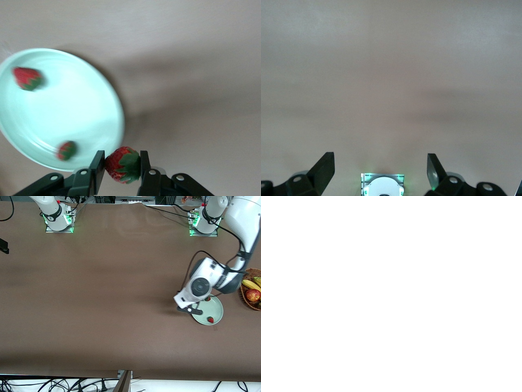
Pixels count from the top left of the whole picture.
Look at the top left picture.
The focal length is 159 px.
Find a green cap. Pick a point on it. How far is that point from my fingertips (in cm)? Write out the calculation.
Where the fingertips would meet: pixel (121, 159), depth: about 16.4 cm
Green cap: pixel (122, 164), depth: about 14.2 cm
Ahead = object depth - fingertip depth = 14.2 - 16.4 = -2.2 cm
Right of the fingertips: about 0.2 cm
Down from the fingertips: about -0.4 cm
Distance = sqrt(ahead^2 + right^2 + down^2) = sqrt((-2.2)^2 + 0.2^2 + (-0.4)^2) = 2.2 cm
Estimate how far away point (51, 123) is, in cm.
26.4
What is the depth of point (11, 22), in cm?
22.2
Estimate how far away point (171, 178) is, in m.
0.109
